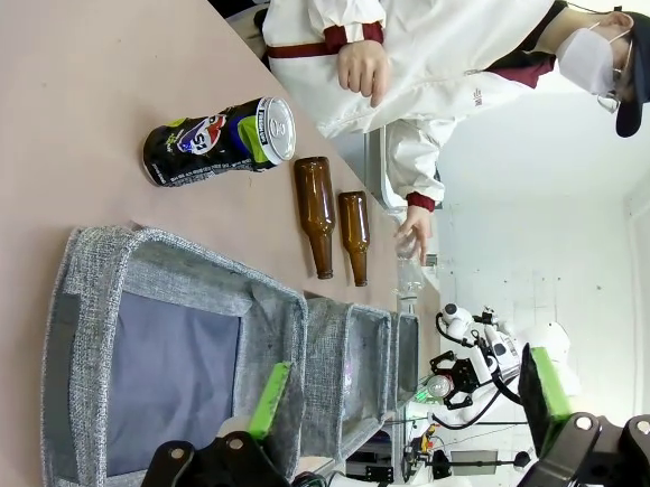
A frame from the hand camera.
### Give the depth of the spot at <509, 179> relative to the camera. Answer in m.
3.084 metres

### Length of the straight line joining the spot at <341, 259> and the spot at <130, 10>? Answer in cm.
58.4 centimetres

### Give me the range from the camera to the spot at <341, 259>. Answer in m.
0.791 metres

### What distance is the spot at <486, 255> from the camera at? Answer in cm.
337.2 centimetres

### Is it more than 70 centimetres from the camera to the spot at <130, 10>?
no

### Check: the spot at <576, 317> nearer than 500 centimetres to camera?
yes

